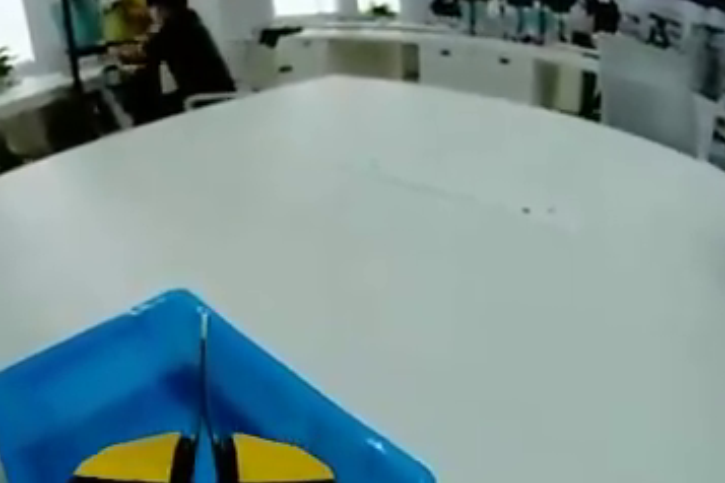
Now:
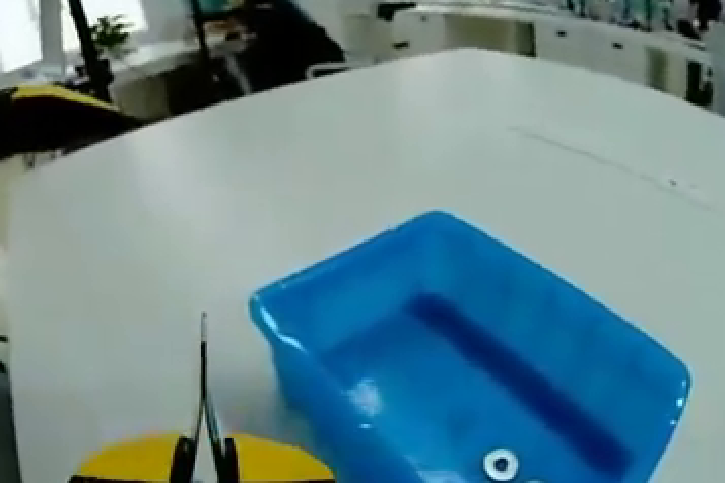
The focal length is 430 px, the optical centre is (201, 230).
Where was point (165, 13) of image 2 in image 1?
[50, 44]
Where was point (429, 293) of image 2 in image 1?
[189, 366]
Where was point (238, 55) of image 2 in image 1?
[114, 88]
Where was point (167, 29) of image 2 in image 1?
[53, 59]
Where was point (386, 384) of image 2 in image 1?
hidden
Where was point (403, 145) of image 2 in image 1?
[225, 191]
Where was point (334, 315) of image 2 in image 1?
[76, 395]
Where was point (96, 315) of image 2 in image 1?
out of view
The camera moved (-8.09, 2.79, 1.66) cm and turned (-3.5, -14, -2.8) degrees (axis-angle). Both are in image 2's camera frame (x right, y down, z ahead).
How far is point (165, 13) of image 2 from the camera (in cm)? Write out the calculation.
In image 1: (50, 44)
Lens distortion: too large to triangulate
Depth ≈ 396.6 cm
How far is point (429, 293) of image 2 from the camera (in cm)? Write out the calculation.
In image 1: (189, 366)
Lens distortion: too large to triangulate
Depth ≈ 21.4 cm
